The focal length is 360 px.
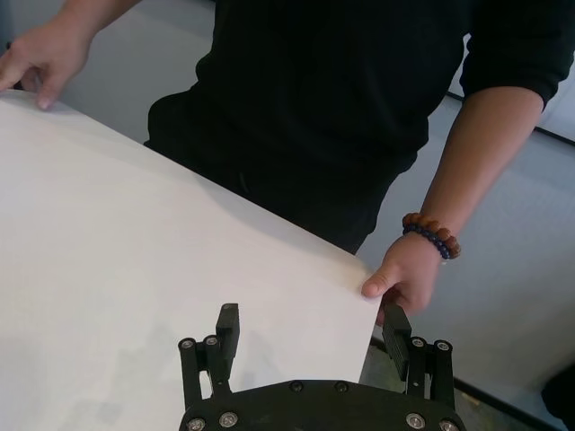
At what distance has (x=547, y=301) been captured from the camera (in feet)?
3.933

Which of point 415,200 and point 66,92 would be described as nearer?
point 415,200

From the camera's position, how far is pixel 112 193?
1.250ft

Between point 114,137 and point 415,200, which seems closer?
point 114,137

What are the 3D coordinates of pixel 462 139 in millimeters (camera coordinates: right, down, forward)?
(210, -93, 423)

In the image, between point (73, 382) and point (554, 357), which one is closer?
point (73, 382)

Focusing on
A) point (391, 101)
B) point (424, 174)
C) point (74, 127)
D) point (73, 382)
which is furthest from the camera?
point (424, 174)

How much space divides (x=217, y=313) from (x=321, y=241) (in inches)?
8.11

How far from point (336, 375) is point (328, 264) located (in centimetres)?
14.9

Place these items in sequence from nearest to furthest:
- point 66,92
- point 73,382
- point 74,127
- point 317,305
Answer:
point 73,382 → point 317,305 → point 74,127 → point 66,92

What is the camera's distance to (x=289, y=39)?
41.0cm

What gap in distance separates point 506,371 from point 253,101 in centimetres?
145.2

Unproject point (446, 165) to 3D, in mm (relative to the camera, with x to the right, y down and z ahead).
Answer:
(190, -62, 423)

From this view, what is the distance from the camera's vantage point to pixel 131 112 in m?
1.464

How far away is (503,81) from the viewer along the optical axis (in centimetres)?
42.1

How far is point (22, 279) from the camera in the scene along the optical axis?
0.235 meters

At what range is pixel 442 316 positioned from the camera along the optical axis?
134.0 centimetres

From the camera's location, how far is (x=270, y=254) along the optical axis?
384 mm

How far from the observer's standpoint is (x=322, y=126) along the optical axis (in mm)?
446

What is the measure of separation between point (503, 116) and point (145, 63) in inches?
52.14

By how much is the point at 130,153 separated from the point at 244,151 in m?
0.152

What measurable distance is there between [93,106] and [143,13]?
18.34 inches

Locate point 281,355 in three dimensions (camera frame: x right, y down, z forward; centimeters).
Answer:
(-0.4, 10.6, 27.3)
